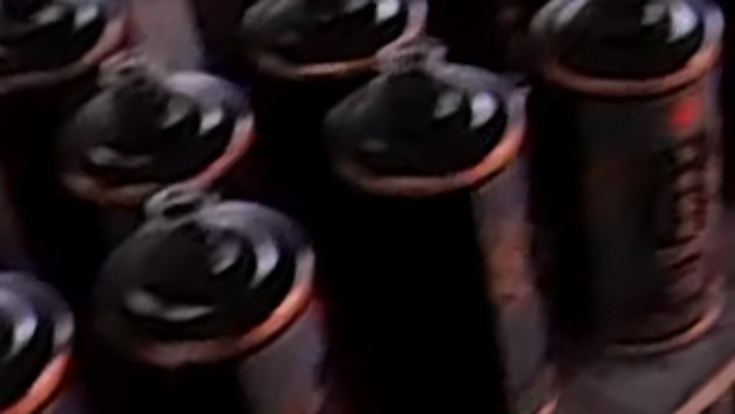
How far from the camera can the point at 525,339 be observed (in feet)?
2.30

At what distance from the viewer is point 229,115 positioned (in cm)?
67.7

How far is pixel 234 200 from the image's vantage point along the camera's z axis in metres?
0.62

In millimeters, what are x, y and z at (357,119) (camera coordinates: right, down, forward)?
(-4, -36, 651)

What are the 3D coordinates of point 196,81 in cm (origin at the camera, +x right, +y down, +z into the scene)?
(-7.3, -5.3, 68.2)

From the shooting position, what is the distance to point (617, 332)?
730mm

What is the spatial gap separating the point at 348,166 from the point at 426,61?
0.05 m

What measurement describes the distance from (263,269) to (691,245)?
0.22 m

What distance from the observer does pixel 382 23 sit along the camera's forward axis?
705 millimetres

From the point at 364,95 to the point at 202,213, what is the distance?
4.31 inches

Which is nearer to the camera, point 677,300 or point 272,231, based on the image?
point 272,231

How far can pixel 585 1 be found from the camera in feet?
2.19

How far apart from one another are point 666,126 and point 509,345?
122mm

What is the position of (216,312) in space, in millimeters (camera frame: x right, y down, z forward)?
(-54, 38, 567)

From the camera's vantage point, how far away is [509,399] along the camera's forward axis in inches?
28.54

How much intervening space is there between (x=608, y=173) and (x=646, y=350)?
11.1 cm

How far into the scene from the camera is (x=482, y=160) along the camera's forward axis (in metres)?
0.62

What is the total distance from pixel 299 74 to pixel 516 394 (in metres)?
0.18

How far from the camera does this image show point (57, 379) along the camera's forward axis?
57.6 cm

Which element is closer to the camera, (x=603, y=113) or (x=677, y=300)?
(x=603, y=113)
